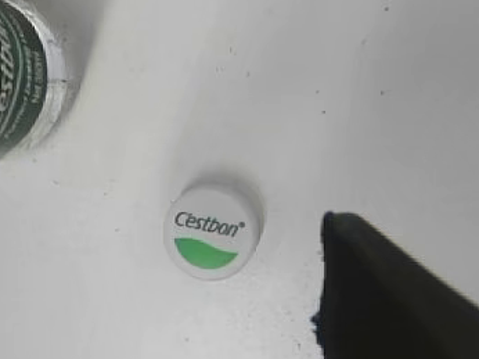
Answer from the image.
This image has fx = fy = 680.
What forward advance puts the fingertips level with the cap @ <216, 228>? 9.3 cm
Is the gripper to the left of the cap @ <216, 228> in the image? Yes
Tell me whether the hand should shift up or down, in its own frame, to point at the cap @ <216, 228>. Down
